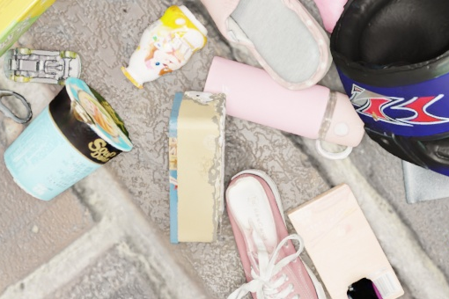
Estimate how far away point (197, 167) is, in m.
0.908
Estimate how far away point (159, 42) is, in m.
0.939
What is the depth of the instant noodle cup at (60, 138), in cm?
95.1
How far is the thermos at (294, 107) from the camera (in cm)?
98.2
